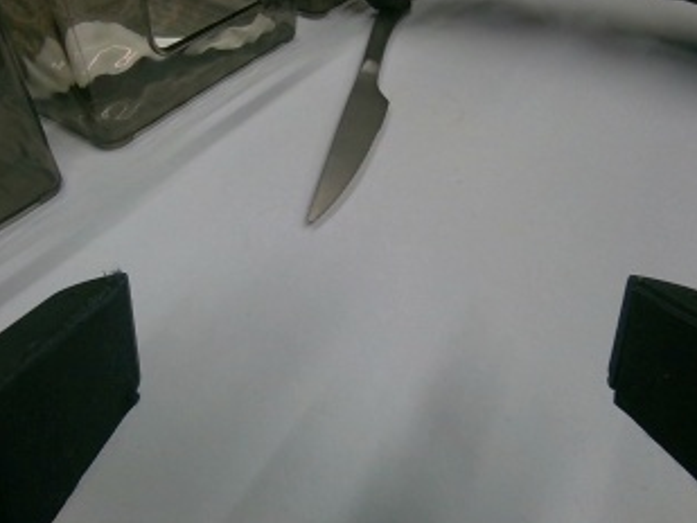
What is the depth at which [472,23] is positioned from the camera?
343 millimetres

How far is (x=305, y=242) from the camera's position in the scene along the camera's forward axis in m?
0.19

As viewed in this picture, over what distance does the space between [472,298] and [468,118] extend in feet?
0.40

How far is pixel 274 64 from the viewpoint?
280mm

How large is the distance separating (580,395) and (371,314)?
74 millimetres

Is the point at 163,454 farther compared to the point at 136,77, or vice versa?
the point at 136,77

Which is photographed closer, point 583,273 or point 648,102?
point 583,273

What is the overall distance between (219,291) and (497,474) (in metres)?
0.11

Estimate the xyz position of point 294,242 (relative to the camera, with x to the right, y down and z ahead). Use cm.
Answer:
(-2.2, -0.8, 19.3)

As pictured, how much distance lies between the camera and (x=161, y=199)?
0.20 metres

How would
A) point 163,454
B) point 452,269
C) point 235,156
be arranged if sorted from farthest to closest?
point 235,156
point 452,269
point 163,454

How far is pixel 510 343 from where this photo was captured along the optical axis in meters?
0.17

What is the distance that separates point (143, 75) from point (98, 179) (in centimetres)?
4.9

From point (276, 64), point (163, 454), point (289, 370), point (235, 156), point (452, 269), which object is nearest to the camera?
point (163, 454)

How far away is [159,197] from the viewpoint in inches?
7.90

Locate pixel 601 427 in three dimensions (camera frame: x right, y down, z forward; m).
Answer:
(0.080, 0.053, 0.157)

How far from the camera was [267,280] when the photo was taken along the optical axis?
17.9cm

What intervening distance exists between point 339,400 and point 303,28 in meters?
0.25

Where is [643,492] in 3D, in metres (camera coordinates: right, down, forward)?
(0.086, 0.068, 0.146)

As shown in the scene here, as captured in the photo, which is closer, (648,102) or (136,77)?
(136,77)

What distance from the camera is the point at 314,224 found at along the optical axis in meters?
0.20

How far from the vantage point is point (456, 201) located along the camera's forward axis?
0.719 feet
